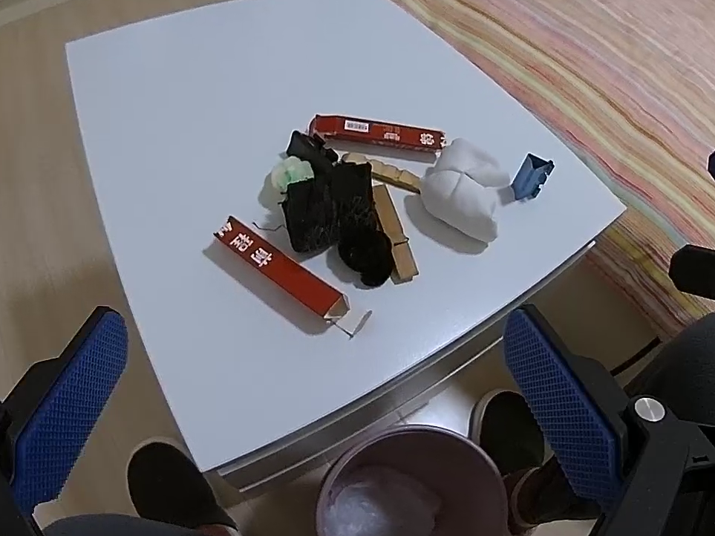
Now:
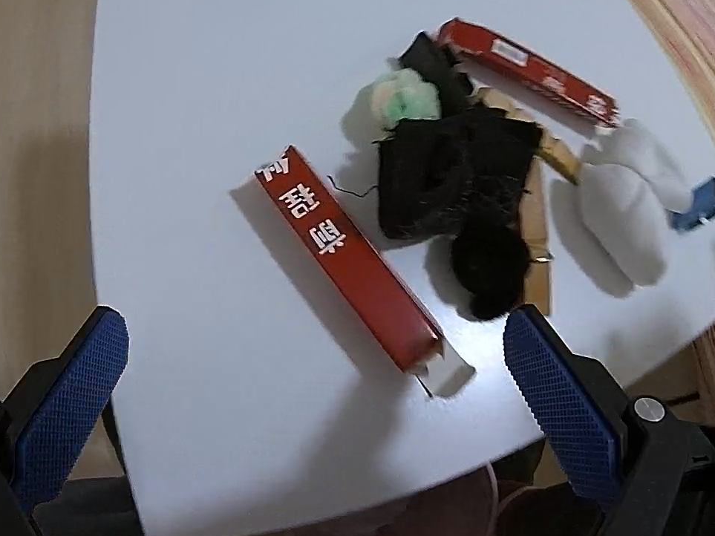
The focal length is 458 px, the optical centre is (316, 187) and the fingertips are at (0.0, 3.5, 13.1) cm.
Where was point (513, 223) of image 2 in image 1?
[375, 225]
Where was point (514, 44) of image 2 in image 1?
[358, 120]
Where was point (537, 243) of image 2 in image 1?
[395, 233]
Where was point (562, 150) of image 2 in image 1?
[407, 176]
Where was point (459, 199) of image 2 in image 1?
[332, 218]
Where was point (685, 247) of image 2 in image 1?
[524, 208]
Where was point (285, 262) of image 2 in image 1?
[242, 280]
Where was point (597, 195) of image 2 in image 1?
[430, 193]
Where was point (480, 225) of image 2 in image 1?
[350, 230]
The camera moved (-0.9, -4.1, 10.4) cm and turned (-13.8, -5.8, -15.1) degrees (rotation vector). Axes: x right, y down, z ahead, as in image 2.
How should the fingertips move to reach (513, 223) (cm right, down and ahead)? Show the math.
Match in image 1: (375, 225)
Lens distortion: too large to triangulate
Depth ≈ 15.4 cm
Right of the camera ≈ 7.1 cm
Down from the camera ≈ 1.3 cm
Offset = (right, down, depth) − fingertips = (7.1, 1.3, 15.4) − (0.0, 3.5, 13.1) = (7.1, -2.2, 2.3) cm
Is that point where the fingertips would close? no
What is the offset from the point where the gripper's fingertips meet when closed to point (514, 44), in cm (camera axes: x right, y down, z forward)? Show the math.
Match in image 1: (358, 120)
Lens distortion: too large to triangulate
Depth ≈ 18.8 cm
Right of the camera ≈ 9.0 cm
Down from the camera ≈ -6.5 cm
Offset = (right, down, depth) − fingertips = (9.0, -6.5, 18.8) − (0.0, 3.5, 13.1) = (9.0, -10.0, 5.7) cm
Is that point where the fingertips would close? no
